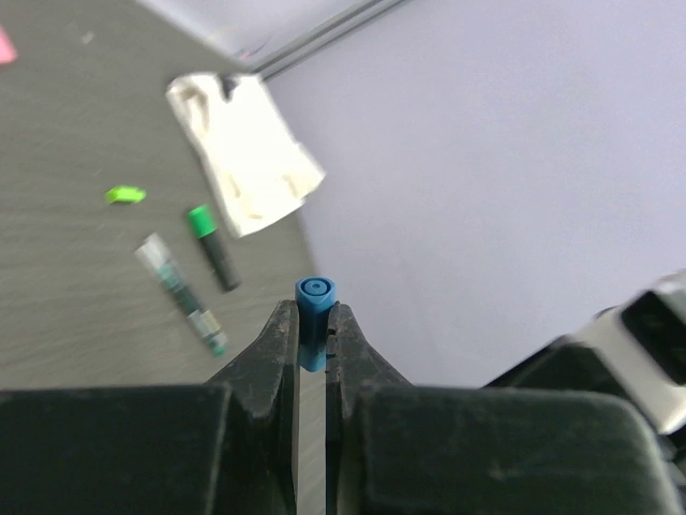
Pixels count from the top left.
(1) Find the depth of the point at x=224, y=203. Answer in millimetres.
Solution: About 596 millimetres.
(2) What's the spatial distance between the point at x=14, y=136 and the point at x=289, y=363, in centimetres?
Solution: I get 38.6 centimetres.
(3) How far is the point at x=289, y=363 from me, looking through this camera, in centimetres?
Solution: It's about 9.5 centimetres away.
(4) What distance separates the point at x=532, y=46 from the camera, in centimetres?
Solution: 71.9 centimetres.
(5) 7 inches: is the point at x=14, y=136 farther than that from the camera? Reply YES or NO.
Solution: YES
